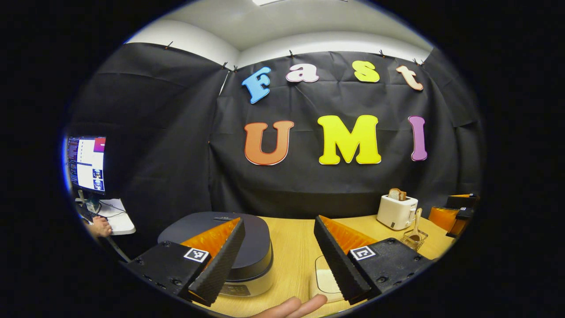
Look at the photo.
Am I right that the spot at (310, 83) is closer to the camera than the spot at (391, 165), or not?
No
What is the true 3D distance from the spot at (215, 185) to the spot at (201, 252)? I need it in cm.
Approximately 85.8 cm
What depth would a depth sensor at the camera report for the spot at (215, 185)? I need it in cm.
Approximately 82.6 cm
